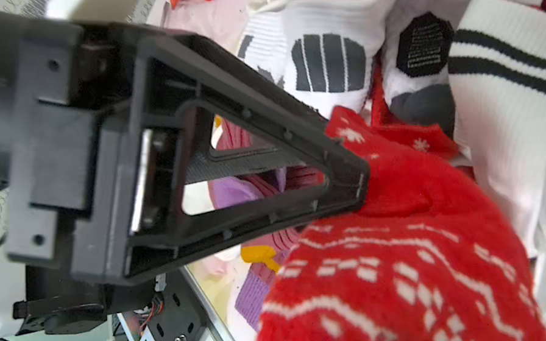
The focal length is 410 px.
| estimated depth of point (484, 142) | 22.1 centimetres. |
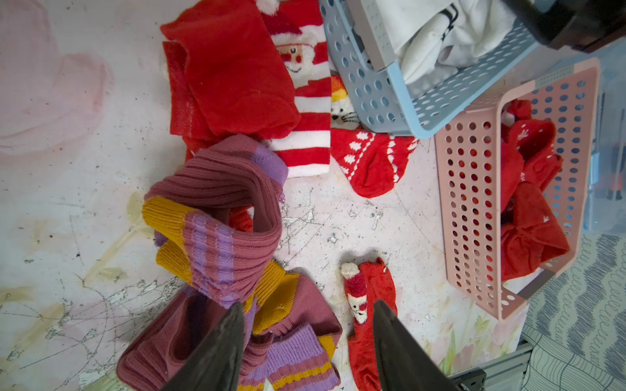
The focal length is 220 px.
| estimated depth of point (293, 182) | 24.2 centimetres. |
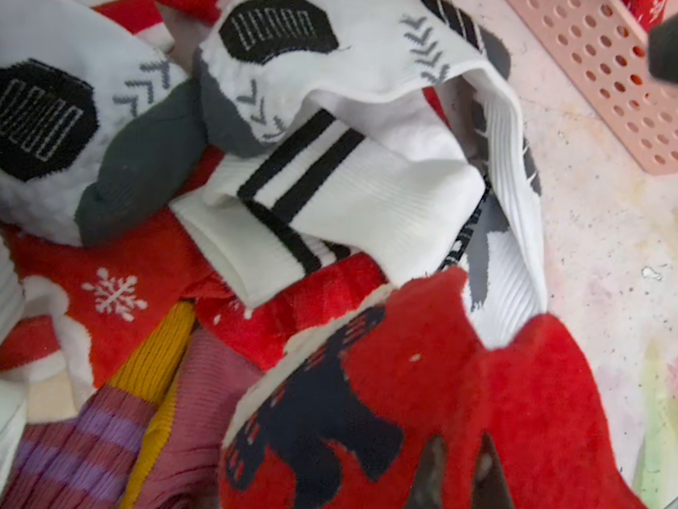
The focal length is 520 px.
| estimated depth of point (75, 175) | 24.1 centimetres. |
